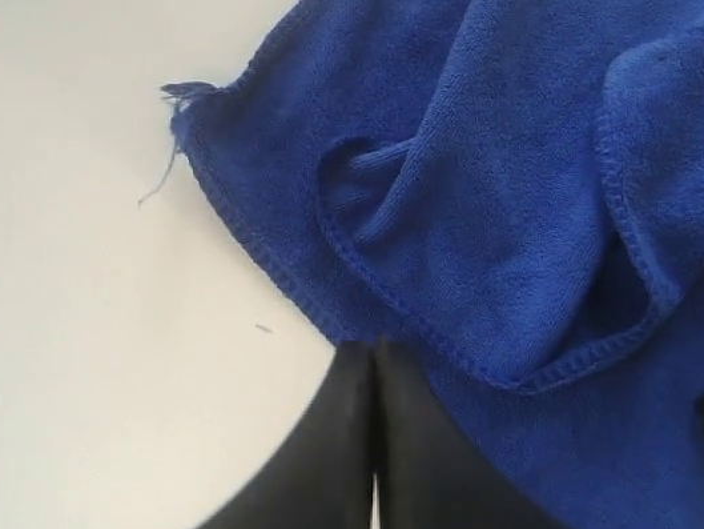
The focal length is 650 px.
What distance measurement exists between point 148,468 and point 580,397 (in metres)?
0.16

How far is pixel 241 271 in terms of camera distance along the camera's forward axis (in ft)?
0.80

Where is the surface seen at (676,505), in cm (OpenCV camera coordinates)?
(11.6, 8.6, 24.2)

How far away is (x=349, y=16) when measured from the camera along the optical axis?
0.793 feet

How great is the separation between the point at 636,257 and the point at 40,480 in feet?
0.74

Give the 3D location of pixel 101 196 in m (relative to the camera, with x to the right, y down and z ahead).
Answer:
(-0.092, -0.025, 0.242)

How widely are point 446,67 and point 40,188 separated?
156 millimetres

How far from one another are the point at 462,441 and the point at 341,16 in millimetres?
195

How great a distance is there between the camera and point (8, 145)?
0.24m

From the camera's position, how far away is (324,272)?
9.55 inches

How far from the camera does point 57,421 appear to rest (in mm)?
237

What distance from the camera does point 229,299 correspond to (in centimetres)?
24.3

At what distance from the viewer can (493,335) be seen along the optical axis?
0.777ft

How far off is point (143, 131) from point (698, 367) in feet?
0.74

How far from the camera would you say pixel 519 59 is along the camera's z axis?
0.24m

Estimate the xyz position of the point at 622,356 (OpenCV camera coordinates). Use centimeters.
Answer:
(9.5, 3.2, 23.4)

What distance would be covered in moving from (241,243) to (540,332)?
0.11 m

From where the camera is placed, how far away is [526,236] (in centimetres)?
23.8
